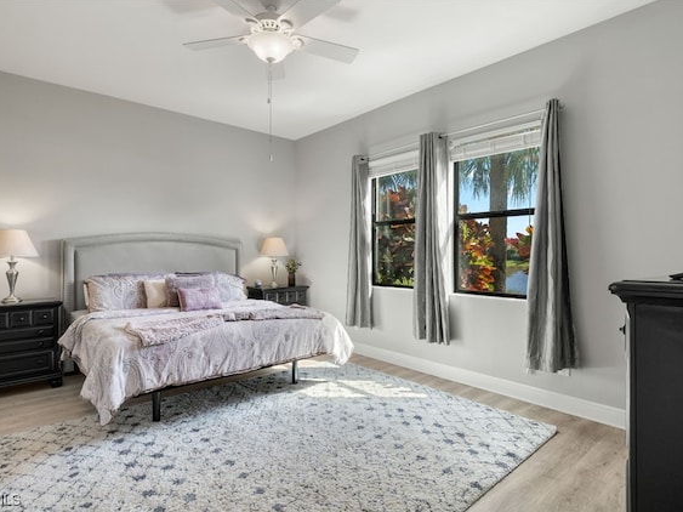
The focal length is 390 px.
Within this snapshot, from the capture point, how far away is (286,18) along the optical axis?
256 cm

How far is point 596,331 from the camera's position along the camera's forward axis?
9.82 feet

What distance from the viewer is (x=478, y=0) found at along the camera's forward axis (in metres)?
2.68

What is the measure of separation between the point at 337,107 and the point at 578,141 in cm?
254

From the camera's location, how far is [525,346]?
327 centimetres

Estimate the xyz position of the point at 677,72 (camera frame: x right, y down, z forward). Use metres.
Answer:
(2.18, -1.19, 2.65)

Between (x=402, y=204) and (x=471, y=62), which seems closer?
(x=471, y=62)

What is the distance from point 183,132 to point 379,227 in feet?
8.80

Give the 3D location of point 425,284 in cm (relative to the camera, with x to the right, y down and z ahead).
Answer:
(84, 29, 400)

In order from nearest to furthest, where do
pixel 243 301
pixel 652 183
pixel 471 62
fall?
pixel 652 183 < pixel 471 62 < pixel 243 301

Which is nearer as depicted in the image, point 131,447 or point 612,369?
point 131,447

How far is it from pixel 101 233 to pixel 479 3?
413cm

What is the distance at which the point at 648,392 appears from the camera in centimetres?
100

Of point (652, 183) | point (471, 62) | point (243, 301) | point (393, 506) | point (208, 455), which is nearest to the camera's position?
point (393, 506)

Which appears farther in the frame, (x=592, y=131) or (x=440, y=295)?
(x=440, y=295)

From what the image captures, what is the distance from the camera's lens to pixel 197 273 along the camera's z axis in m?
4.53

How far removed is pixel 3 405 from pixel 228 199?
3.16 m

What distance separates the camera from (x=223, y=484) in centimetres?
205

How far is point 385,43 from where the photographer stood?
3.18 metres

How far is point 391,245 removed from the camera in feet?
15.3

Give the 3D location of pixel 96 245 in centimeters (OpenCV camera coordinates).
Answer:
(-261, -11, 408)

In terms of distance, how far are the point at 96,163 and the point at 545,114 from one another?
4376mm

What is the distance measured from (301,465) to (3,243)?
320cm
